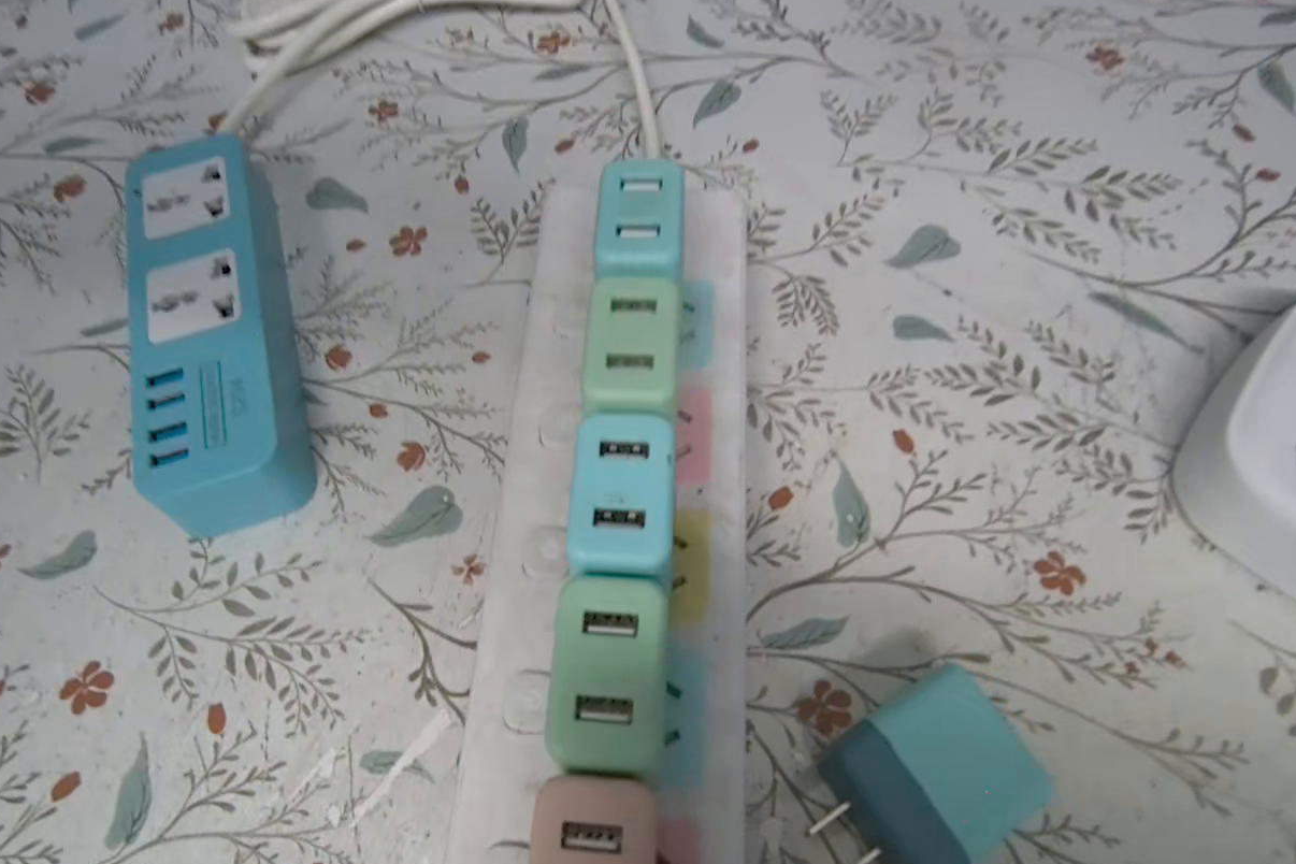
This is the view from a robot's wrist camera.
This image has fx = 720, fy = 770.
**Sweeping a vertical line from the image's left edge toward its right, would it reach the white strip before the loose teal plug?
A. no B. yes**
B

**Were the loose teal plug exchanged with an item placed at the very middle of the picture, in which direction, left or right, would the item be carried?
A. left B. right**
B

